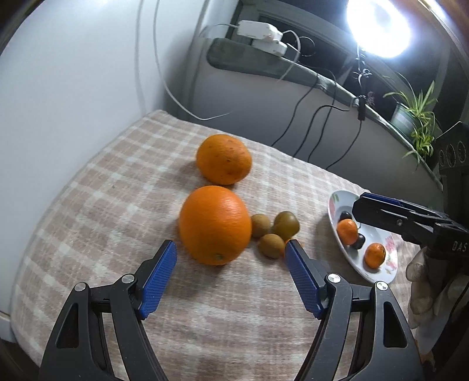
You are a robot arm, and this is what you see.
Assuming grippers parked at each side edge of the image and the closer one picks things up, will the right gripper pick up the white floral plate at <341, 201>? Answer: yes
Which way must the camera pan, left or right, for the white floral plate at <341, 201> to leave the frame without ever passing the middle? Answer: left
